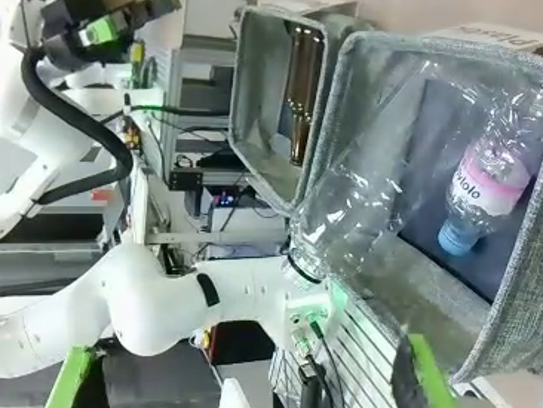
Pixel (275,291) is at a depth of 95.3 cm.
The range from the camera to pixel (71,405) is 10.5 cm.
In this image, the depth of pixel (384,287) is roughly 48.4 cm.
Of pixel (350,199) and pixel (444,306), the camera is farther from pixel (350,199).
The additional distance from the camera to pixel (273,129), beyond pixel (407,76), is 33.5 cm.
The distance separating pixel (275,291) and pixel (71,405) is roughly 85.7 cm.
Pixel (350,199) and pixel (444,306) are 17.4 cm apart.
